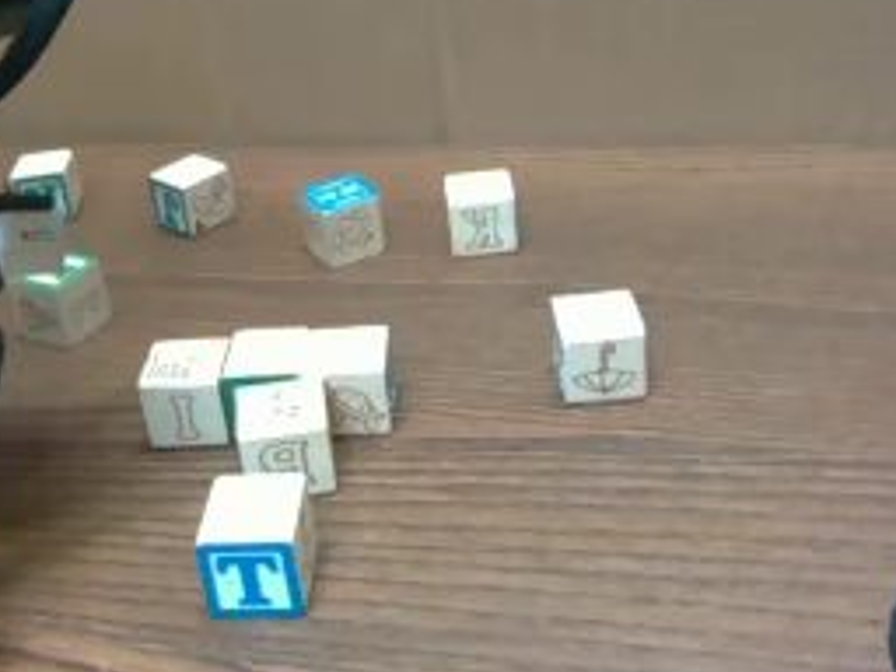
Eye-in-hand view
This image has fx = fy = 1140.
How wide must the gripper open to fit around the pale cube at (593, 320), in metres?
0.033 metres
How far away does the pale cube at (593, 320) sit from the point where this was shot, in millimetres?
415 millimetres
